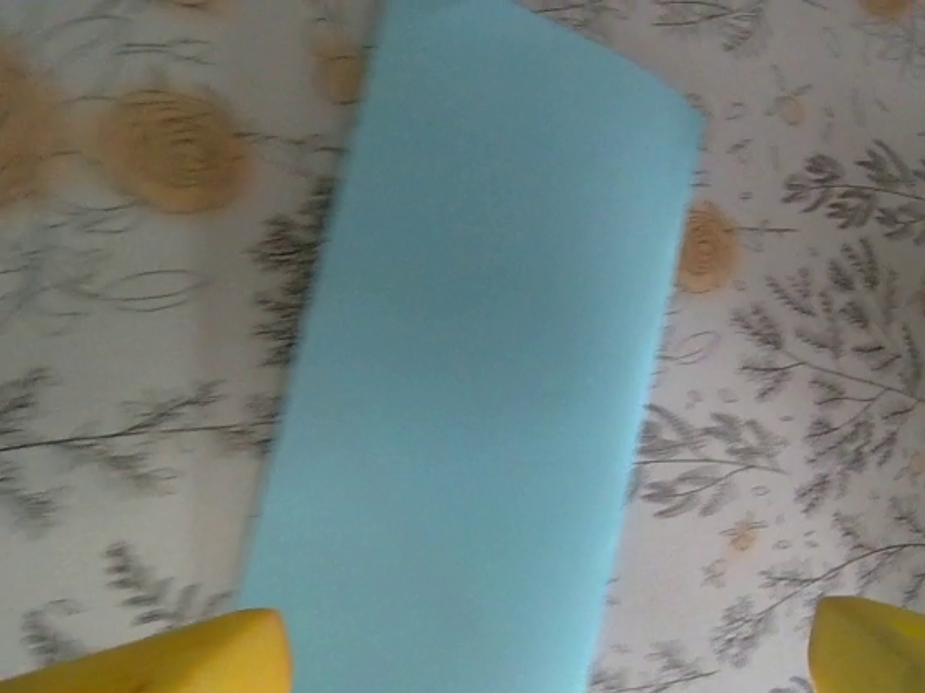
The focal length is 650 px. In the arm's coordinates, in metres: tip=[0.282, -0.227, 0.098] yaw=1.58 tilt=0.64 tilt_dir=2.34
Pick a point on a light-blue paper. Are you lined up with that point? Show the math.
Light-blue paper: pixel (440, 521)
Spot straight below the gripper: (394, 527)
Gap right in the picture ≈ 0.012 m
Gap up in the picture ≈ 0.000 m
Picture right, in the arm's axes = (cos(yaw), sin(yaw)) = (cos(1.58), sin(1.58)) = (-0.009, 1.000)
Picture up, in the arm's axes = (-sin(yaw), cos(yaw)) = (-1.000, -0.009)
Move = gap right · picture right + gap up · picture up = 0.012 · (-0.009, 1.000) + 0.000 · (-1.000, -0.009) = (0.000, 0.012) m
Goal = tip + move = (0.282, -0.227) + (0.000, 0.012) = (0.282, -0.215) m
Distance to move = √(0.000² + 0.012²) = 0.012 m
Lined up (within 0.02 m)? 0.012 < 0.02, so yes
